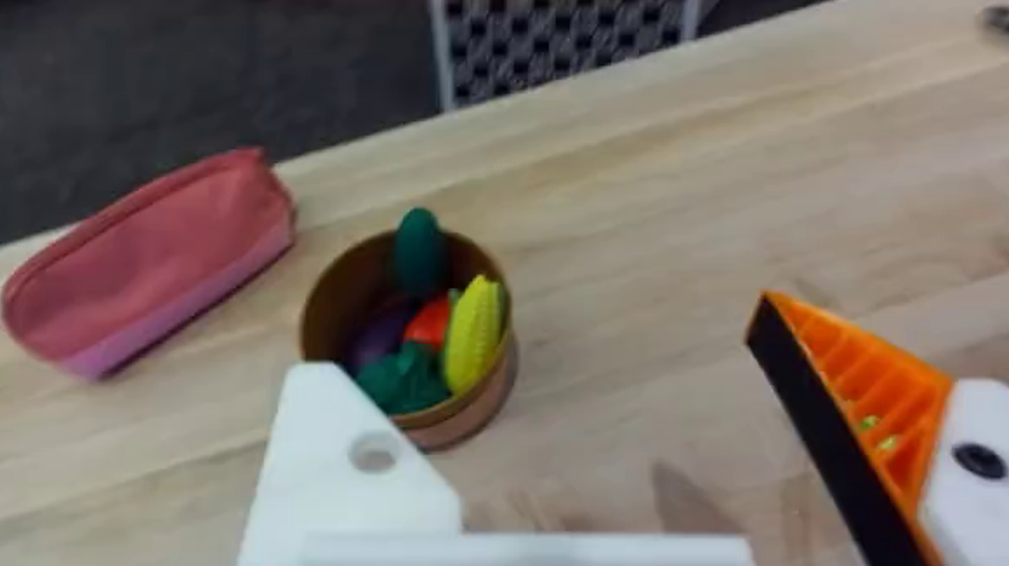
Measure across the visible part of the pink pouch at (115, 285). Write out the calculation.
Actual size ≈ 24.8 cm
Edge pixels: (23, 347), (277, 177)
Size in pixels = √((277 − 23)² + (347 − 177)²) = 306 px
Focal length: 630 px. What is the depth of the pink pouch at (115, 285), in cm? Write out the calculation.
Depth = focal length × actual size / size in pixels = 630 × 24.8 / 306 = 51.1 cm
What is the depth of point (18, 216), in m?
2.00
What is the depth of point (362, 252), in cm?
46.0
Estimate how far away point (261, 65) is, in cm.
231.2
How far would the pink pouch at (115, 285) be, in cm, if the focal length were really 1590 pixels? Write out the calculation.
Depth = focal length × actual size / size in pixels = 1590 × 24.8 / 306 = 128.9 cm
